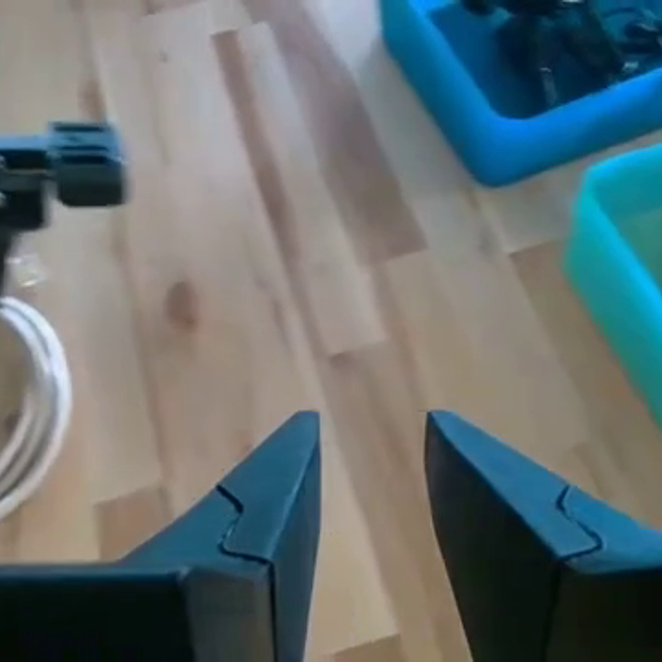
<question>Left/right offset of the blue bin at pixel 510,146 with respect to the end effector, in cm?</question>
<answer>right 9.5</answer>
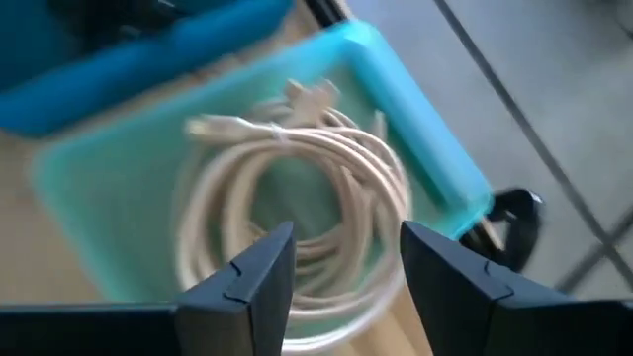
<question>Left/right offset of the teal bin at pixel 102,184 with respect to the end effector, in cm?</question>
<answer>left 17.7</answer>
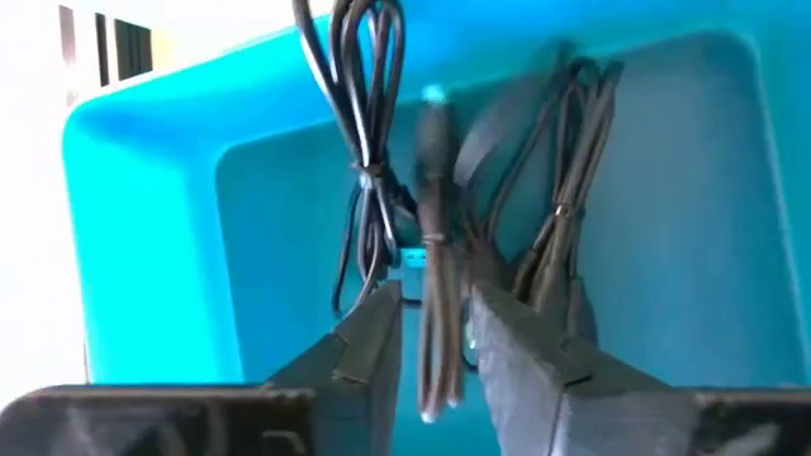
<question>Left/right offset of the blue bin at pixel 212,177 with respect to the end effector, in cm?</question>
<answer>left 10.9</answer>
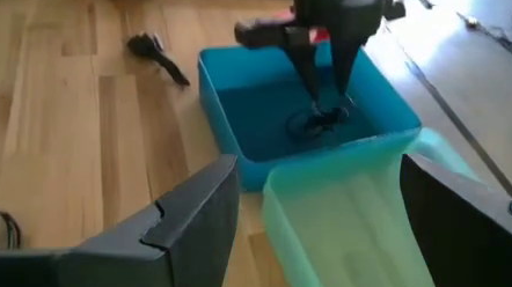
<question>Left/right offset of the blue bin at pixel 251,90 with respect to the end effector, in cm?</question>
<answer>left 6.9</answer>
